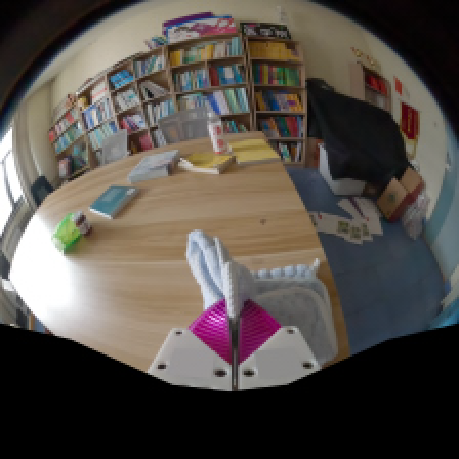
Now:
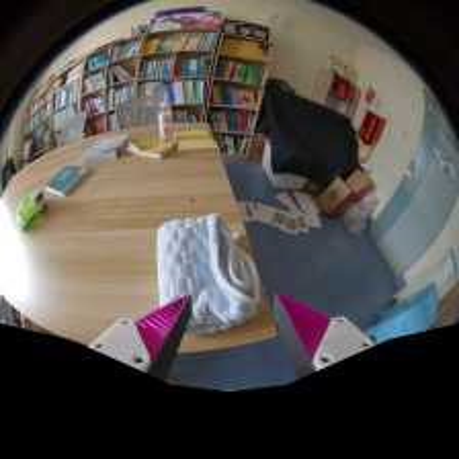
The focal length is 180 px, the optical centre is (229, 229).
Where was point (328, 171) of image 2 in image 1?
[384, 171]
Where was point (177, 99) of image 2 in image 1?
[221, 109]
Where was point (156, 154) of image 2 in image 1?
[213, 169]
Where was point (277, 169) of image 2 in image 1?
[336, 174]
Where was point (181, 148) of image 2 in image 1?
[240, 161]
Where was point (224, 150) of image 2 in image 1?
[279, 158]
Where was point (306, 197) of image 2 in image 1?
[366, 202]
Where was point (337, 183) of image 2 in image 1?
[393, 184]
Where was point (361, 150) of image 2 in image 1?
[407, 146]
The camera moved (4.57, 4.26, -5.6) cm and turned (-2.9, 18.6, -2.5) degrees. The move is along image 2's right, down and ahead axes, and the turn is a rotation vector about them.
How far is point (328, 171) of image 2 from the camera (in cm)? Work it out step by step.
Same point in image 1: (384, 171)
Lens distortion: too large to triangulate
Estimated depth ≈ 163.2 cm
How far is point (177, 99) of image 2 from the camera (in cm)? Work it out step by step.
Same point in image 1: (221, 109)
Lens distortion: too large to triangulate
Estimated depth ≈ 150.6 cm
